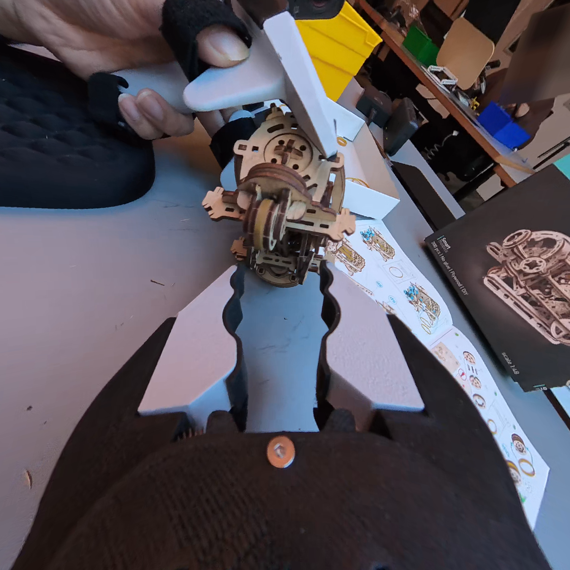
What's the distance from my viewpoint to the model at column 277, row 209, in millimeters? ~95 mm.
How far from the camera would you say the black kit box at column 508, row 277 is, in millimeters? ~261 mm.
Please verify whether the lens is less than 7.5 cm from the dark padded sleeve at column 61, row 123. No.
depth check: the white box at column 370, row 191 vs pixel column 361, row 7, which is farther Pixel column 361, row 7.
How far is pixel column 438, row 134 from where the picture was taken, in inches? ~57.5 in.
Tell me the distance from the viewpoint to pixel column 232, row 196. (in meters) ~0.116 m.
